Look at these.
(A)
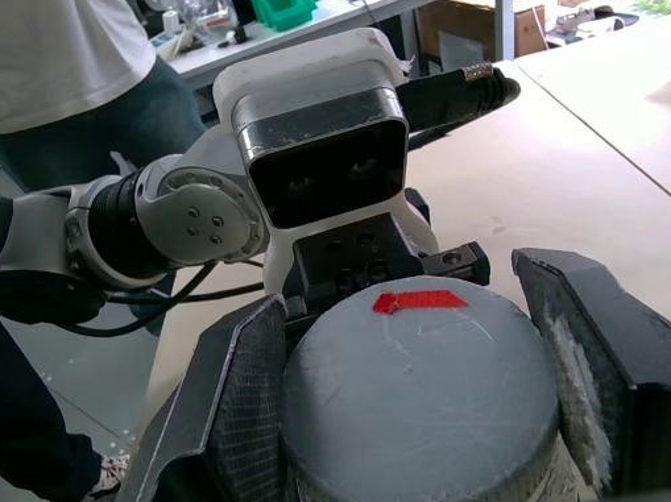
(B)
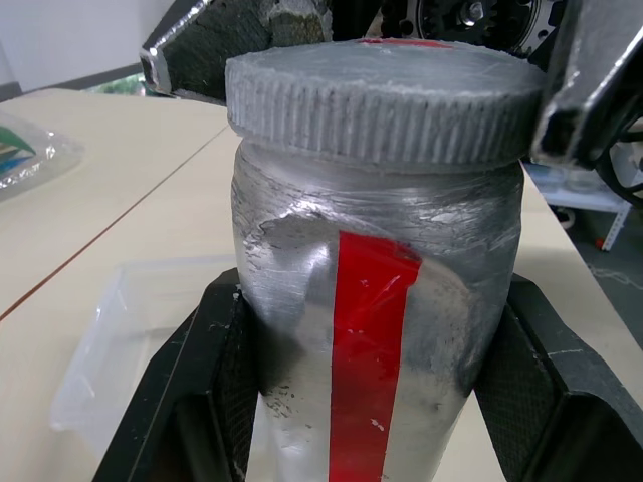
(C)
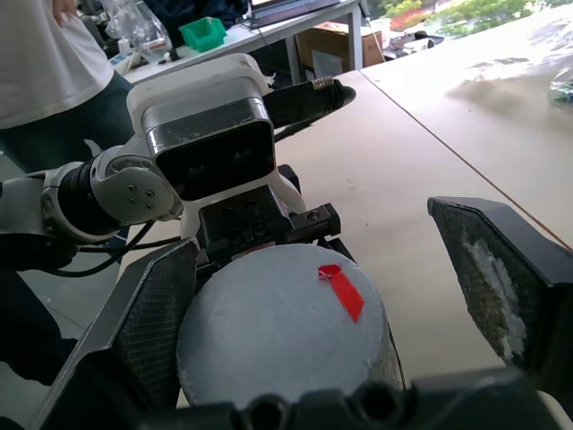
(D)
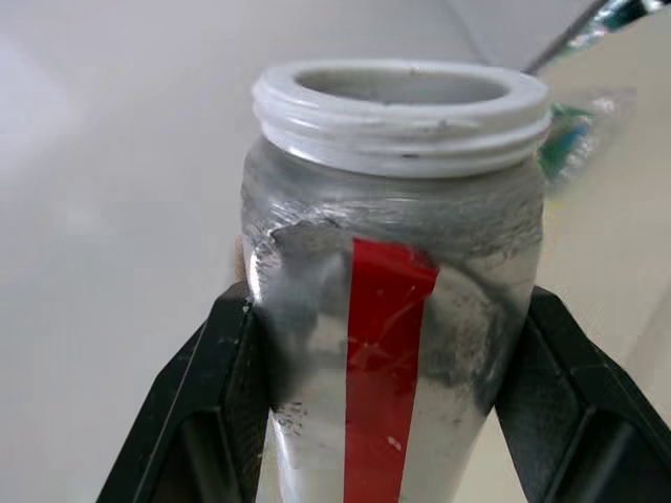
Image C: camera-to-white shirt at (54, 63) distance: 35.6 inches.
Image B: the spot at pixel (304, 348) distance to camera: 2.7 inches.
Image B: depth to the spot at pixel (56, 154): 15.3 inches.
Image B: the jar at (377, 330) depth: 2.4 inches.
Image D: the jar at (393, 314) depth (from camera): 2.3 inches.
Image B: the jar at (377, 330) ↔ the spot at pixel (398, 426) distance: 0.9 inches.
